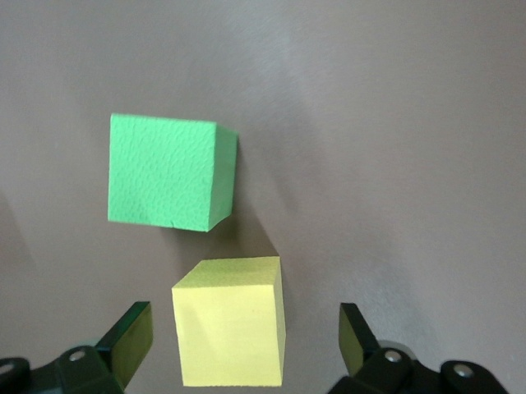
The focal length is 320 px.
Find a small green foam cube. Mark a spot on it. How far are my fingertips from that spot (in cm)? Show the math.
Where the fingertips would meet: at (245, 320), depth ~ 16.4 cm
Small green foam cube: at (169, 174), depth ~ 17.5 cm
Forward = object depth - fingertip depth = 17.5 - 16.4 = 1.1 cm
Right of the fingertips ~ -4.2 cm
Down from the fingertips ~ -7.7 cm
Straight-line distance = sqrt(forward**2 + right**2 + down**2) = sqrt(1.1**2 + (-4.2)**2 + (-7.7)**2) = 8.8 cm
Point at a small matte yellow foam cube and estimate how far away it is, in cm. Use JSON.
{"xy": [231, 322], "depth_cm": 18.4}
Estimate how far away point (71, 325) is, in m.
0.262
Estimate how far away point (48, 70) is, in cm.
23.6
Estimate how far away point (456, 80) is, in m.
0.211
